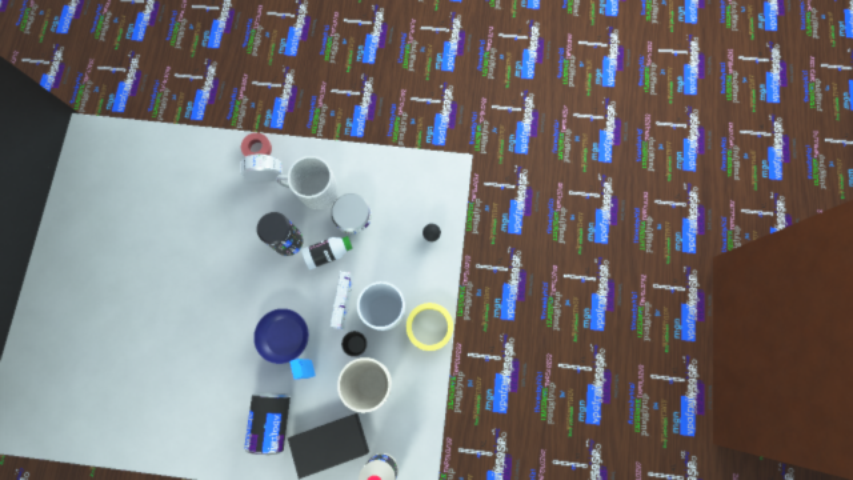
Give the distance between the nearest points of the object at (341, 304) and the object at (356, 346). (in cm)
1.4
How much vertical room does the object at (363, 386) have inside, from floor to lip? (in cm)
12.5
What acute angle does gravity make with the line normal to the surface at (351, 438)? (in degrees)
0
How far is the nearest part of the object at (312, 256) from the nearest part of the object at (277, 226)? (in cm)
1.0
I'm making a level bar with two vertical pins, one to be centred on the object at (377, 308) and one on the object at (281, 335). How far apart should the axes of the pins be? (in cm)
21.6
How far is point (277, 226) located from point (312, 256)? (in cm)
10.4
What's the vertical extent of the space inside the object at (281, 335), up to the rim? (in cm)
2.7
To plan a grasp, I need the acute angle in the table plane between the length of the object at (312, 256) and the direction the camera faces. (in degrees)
72
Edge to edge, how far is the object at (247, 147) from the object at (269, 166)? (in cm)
1.5
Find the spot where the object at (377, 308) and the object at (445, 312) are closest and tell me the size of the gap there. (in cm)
1.0
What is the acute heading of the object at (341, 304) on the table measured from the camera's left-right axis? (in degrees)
82
